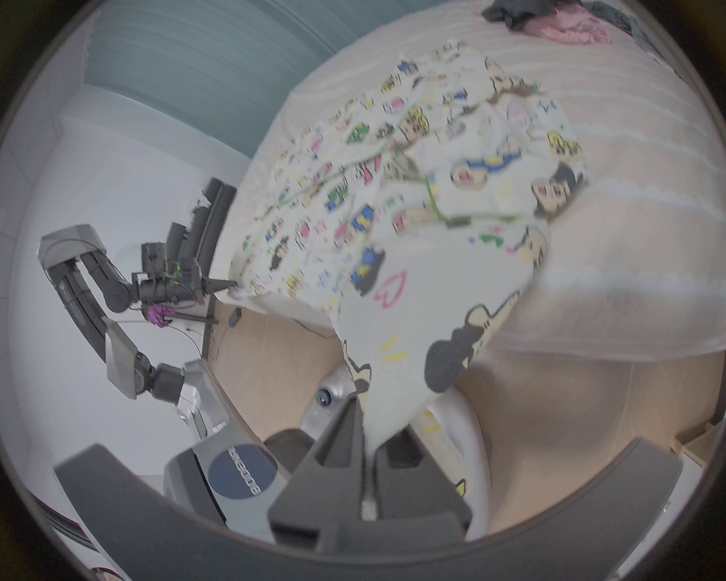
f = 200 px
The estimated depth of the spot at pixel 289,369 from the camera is 37 inches.
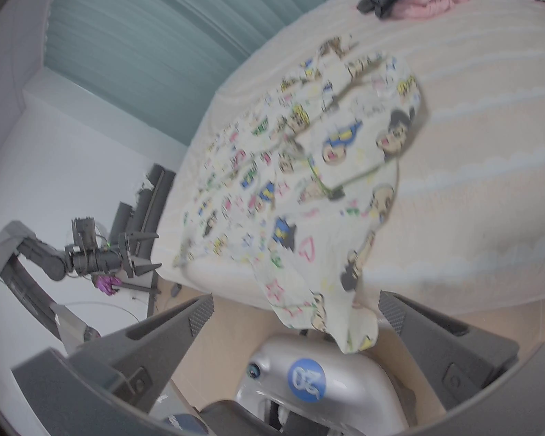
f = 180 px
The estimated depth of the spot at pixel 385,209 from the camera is 5 inches.
